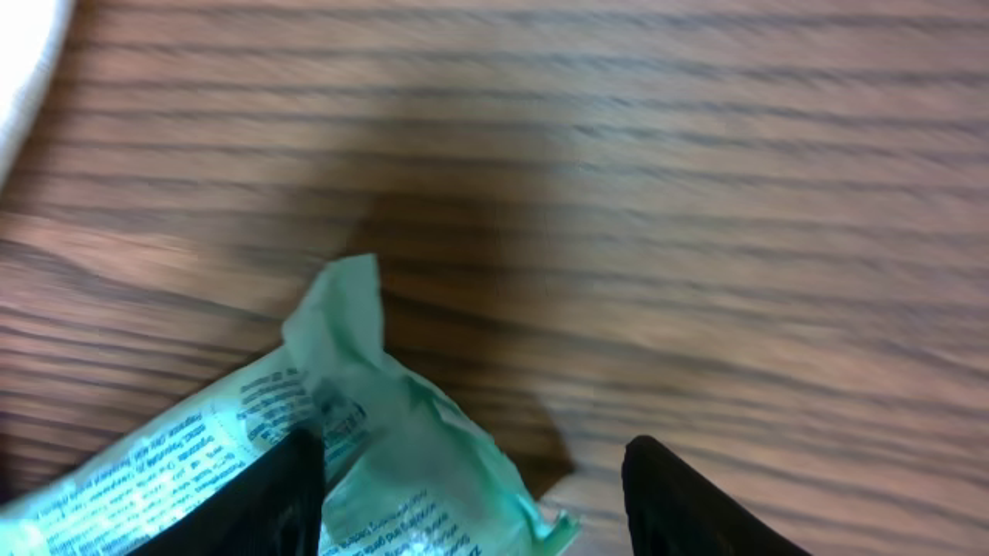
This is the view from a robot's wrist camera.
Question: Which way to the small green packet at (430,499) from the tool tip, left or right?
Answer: Left.

